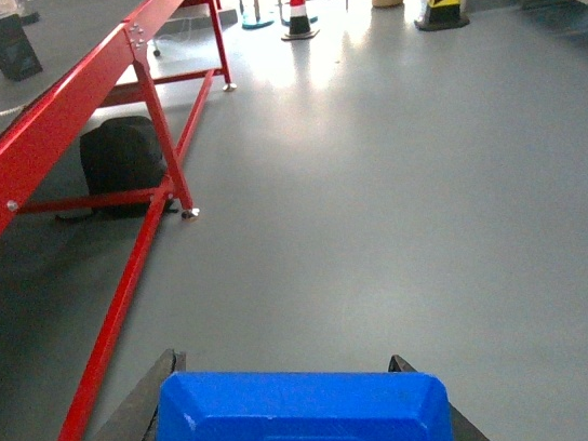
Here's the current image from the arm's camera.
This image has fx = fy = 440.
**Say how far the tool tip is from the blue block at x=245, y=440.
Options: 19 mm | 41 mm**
41 mm

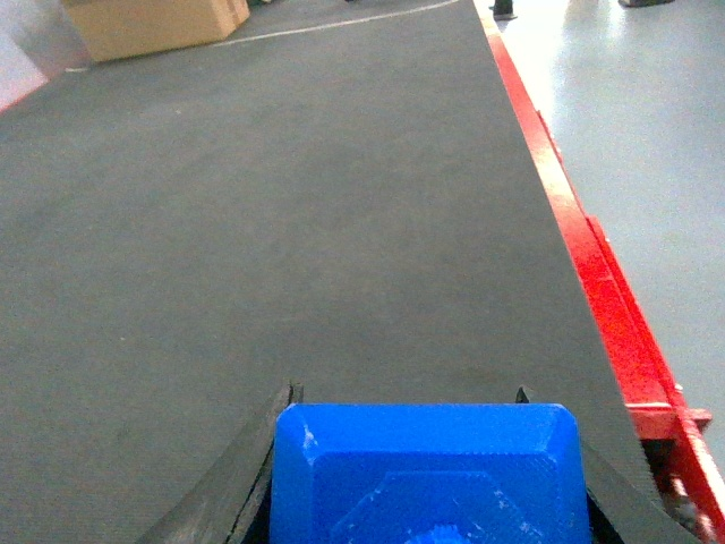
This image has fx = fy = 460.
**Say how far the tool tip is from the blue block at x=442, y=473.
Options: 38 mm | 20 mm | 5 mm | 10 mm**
38 mm

